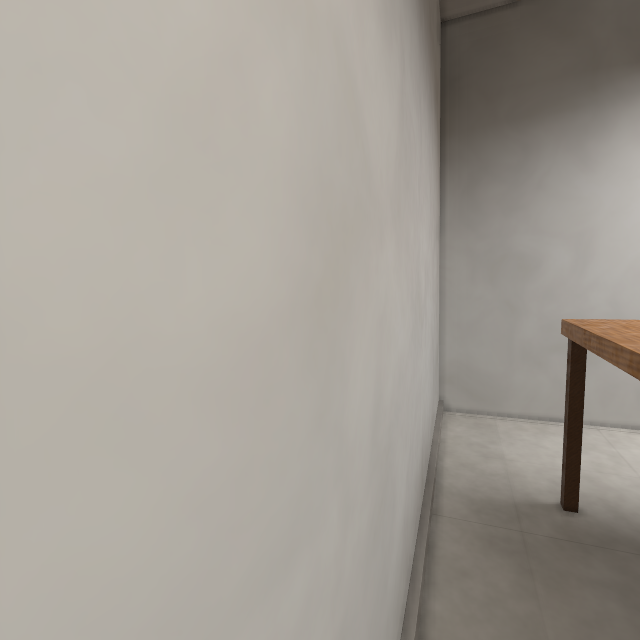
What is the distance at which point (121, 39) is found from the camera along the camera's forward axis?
0.453ft

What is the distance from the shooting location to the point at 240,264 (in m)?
0.215

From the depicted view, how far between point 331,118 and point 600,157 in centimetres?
238.7

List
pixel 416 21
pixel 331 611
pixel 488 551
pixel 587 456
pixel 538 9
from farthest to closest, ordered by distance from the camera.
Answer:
pixel 538 9 → pixel 587 456 → pixel 488 551 → pixel 416 21 → pixel 331 611

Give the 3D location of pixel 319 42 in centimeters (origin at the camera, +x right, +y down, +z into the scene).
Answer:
(0.0, -25.6, 33.0)

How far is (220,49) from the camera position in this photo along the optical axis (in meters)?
0.195

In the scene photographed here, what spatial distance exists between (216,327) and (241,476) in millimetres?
95

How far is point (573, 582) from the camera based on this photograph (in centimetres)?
109.6

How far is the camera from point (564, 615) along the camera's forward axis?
992 mm

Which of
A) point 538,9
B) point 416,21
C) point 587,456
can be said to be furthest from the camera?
point 538,9

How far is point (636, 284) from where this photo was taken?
2.027m

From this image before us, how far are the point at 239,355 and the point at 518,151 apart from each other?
2.524 meters

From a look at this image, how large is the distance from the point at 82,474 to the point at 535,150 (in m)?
2.638

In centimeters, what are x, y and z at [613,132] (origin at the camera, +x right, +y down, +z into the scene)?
(162.6, -103.9, 198.3)

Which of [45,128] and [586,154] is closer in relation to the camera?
[45,128]

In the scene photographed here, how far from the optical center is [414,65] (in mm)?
1003

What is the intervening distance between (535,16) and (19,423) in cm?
293.5

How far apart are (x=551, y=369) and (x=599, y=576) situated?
134.5cm

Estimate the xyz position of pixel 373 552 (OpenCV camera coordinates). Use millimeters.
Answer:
(85, 371, 571)

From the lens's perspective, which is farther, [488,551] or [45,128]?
[488,551]

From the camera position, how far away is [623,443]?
76.88 inches

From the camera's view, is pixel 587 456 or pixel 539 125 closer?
pixel 587 456

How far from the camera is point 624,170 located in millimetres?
1985
